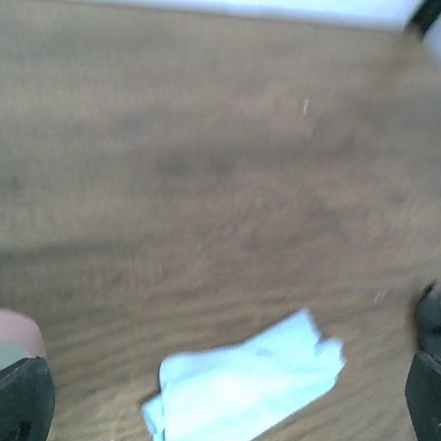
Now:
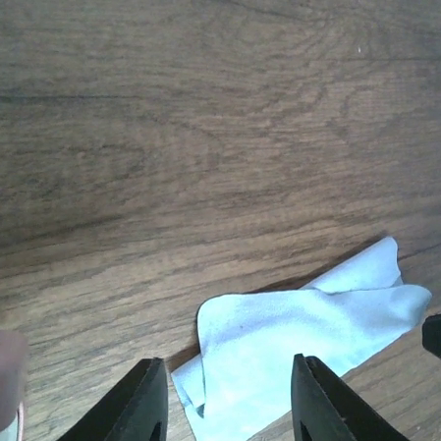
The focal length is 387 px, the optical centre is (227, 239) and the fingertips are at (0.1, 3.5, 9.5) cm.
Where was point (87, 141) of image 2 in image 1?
[88, 267]
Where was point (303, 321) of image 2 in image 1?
[241, 369]
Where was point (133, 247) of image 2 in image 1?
[115, 325]
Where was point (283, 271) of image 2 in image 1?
[221, 338]
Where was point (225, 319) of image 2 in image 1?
[180, 367]
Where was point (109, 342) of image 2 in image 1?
[99, 386]
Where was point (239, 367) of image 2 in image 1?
[193, 401]
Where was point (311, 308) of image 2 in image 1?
[247, 360]
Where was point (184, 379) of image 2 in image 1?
[148, 410]
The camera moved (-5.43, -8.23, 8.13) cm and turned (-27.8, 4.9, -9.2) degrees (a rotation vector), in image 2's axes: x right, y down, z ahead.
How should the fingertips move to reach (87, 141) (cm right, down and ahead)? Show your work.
Match in image 1: (88, 267)
Lens distortion: small
Corrected for the turn = (88, 267) rotated by (27.8, -4.9, 9.2) degrees = (45, 37)
Parallax in y = 37 - 141 = -104 px
Pixels from centre = 37 - 239 = -202 px
Depth = (focal length * move down - pixels from centre * move ahead) / parallax = (387 * (-8.23) - (-202) * 8.13) / (-104) = (-3185.01 - (-1642.26)) / (-104) = -1542.75 / (-104) = 14.8 cm
Right of the camera = (x - centre x) * depth / focal length = (87 - 227) * 14.8 / 387 = -5.4 cm
Down from the camera = (y - centre y) * depth / focal length = (141 - 239) * 14.8 / 387 = -3.7 cm
From the fingertips = (right, down, depth) - fingertips = (-5.4, -3.7, 14.8) - (0.1, 3.5, 9.5) = (-5.5, -7.2, 5.3) cm
Between the fingers? no
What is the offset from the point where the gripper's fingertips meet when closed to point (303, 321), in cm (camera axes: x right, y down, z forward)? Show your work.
Match in image 1: (241, 369)
Lens distortion: small
Corrected for the turn = (241, 369) rotated by (27.8, -4.9, 9.2) degrees = (202, 175)
Parallax in y = 175 - 321 = -146 px
Pixels from centre = 175 - 239 = -64 px
Depth = (focal length * move down - pixels from centre * move ahead) / parallax = (387 * (-8.23) - (-64) * 8.13) / (-146) = (-3185.01 - (-520.32)) / (-146) = -2664.69 / (-146) = 18.3 cm
Right of the camera = (x - centre x) * depth / focal length = (303 - 227) * 18.3 / 387 = 3.6 cm
Down from the camera = (y - centre y) * depth / focal length = (321 - 239) * 18.3 / 387 = 3.9 cm
From the fingertips = (right, down, depth) - fingertips = (3.6, 3.9, 18.3) - (0.1, 3.5, 9.5) = (3.5, 0.4, 8.8) cm
Between the fingers? no
